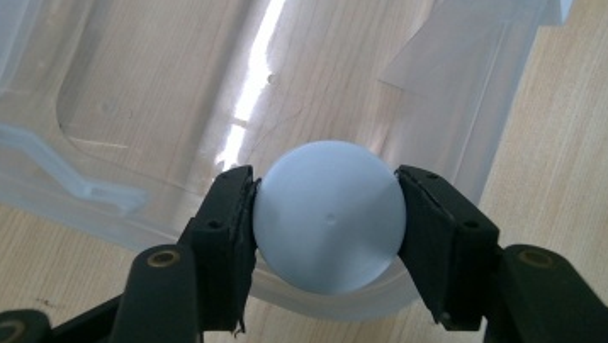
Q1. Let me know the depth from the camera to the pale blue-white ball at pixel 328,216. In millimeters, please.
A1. Maybe 89 millimeters.

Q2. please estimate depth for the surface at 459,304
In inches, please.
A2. That's 3.0 inches.

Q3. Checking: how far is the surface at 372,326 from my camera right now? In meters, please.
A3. Roughly 0.199 meters from the viewpoint.

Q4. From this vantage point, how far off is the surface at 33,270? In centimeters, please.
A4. The camera is 19.0 centimeters from the surface at 33,270.

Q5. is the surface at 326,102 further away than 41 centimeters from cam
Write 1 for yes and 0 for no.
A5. 0

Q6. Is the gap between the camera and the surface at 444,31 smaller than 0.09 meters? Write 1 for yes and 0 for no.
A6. 0

